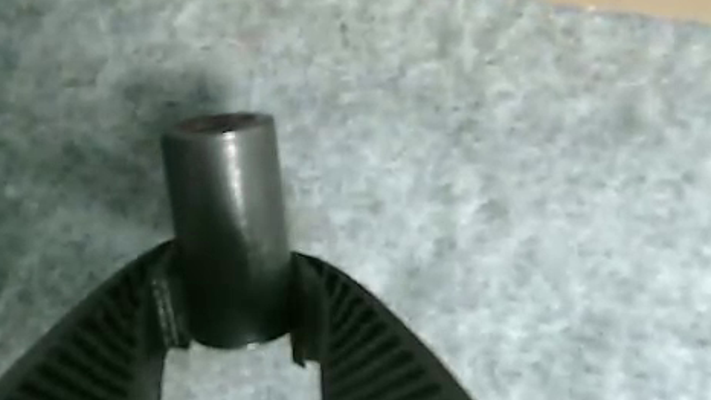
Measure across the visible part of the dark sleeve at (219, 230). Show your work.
True span: about 1.8 cm
Edge pixels: (175, 237), (286, 221)
Span in pixels = sqrt((286 - 175)^2 + (237 - 221)^2) = 112 px
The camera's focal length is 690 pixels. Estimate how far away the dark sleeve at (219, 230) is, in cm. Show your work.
Depth = focal length * true span / span in pixels = 690 * 1.8 / 112 = 11.1 cm
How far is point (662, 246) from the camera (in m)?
0.130
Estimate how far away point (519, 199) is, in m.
0.129
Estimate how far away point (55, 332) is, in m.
0.097
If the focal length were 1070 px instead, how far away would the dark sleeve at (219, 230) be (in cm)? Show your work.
Depth = focal length * true span / span in pixels = 1070 * 1.8 / 112 = 17.2 cm
